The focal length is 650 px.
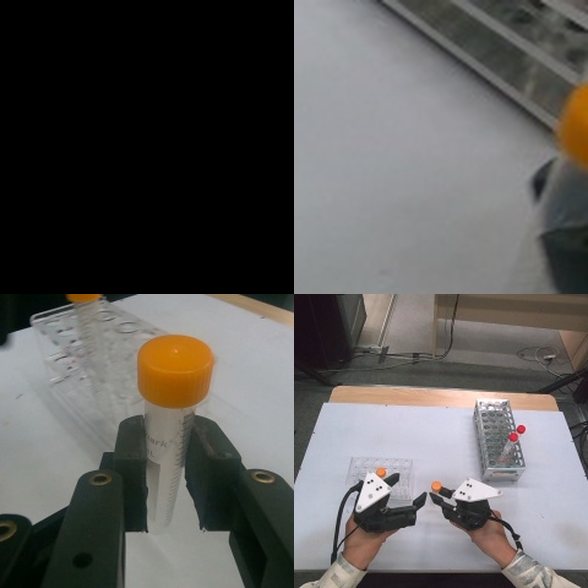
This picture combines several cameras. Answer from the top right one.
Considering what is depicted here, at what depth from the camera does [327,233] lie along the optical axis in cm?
27.7

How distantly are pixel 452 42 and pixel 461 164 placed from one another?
8.8 centimetres

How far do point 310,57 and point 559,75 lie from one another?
0.469 ft

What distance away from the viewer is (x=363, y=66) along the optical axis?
0.372 meters

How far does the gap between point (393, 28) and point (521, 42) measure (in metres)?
0.102

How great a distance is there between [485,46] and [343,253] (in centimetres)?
15.6

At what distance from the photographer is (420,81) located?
14.52 inches

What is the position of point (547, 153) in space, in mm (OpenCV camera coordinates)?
(55, 3, 340)

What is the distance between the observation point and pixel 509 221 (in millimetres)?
299

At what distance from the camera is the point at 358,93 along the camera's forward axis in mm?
353

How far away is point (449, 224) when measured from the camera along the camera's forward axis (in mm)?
292

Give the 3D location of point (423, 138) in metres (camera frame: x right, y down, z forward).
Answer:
(-0.010, -0.005, 0.333)

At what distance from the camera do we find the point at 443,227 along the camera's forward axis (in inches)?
11.44

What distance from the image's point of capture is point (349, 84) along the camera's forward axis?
14.08 inches

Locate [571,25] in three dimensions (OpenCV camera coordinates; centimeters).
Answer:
(6.4, -6.0, 32.3)

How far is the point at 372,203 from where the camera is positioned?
29.4cm
